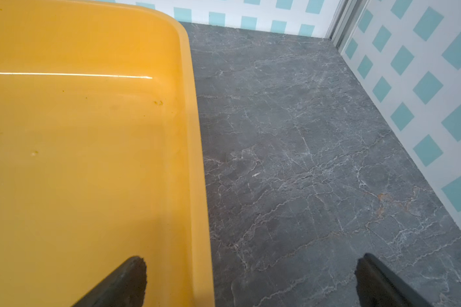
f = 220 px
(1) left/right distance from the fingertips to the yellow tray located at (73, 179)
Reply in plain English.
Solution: 0.137 meters left, approximately.
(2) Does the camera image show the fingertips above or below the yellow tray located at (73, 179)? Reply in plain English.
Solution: In the camera image, the fingertips are below the yellow tray located at (73, 179).
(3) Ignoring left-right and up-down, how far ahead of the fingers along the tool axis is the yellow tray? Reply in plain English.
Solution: Close to 0.078 meters.
